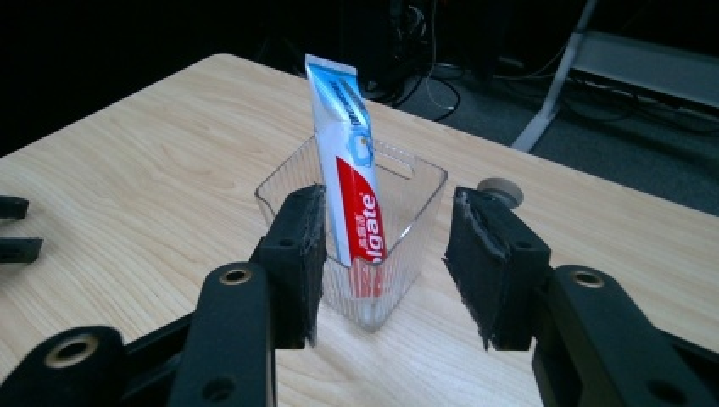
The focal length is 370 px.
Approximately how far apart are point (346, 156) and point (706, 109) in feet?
6.545

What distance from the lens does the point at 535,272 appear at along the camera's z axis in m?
0.073

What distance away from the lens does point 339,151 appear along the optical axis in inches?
10.51

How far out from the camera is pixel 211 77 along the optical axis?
599 millimetres

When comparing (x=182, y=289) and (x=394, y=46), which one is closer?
(x=182, y=289)

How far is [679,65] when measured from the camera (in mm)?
1233

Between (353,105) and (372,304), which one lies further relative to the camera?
(353,105)

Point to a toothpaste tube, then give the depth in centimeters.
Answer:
(350, 160), 26.5 centimeters

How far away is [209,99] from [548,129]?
143.1cm

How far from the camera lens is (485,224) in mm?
86

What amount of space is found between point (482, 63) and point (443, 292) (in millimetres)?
1375

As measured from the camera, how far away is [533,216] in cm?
37.6

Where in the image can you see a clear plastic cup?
[402, 268]

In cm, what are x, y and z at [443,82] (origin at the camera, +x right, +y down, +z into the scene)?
(41.8, -59.8, 181.8)

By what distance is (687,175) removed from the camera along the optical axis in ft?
4.384

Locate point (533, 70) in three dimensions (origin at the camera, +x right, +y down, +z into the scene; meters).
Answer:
(0.844, -0.643, 1.773)

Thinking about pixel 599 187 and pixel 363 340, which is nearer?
pixel 363 340

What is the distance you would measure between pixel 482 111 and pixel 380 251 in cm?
153.5

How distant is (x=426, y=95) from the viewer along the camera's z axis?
1741mm

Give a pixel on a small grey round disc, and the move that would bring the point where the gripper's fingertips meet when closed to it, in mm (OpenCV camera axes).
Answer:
(499, 187), offset (147, -24, 296)
